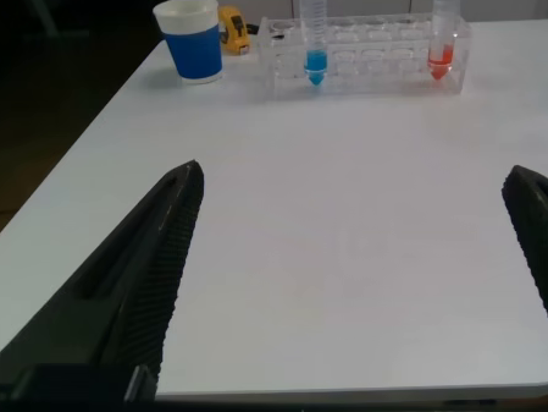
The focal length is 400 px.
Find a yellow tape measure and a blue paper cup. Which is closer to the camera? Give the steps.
Yellow tape measure: pixel (234, 39), depth ≈ 58.2 cm
Blue paper cup: pixel (186, 15), depth ≈ 45.5 cm
Comparison: 45.5 < 58.2
Closer to the camera: blue paper cup
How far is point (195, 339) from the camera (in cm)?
24.7
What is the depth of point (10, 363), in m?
0.06
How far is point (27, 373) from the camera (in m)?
0.06
